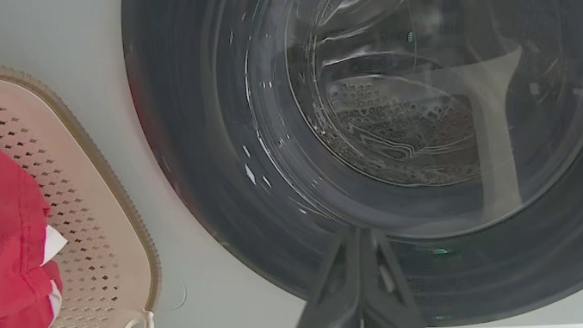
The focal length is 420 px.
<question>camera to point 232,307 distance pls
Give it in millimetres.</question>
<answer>Its depth is about 484mm.</answer>
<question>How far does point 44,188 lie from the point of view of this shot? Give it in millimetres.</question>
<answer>I'd say 410mm.</answer>
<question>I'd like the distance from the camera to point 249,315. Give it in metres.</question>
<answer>Looks like 0.486m.</answer>
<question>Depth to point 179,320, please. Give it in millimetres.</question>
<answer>Approximately 510mm.</answer>
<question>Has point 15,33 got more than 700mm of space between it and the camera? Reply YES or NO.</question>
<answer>NO</answer>
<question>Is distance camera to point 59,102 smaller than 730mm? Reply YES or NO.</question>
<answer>YES</answer>
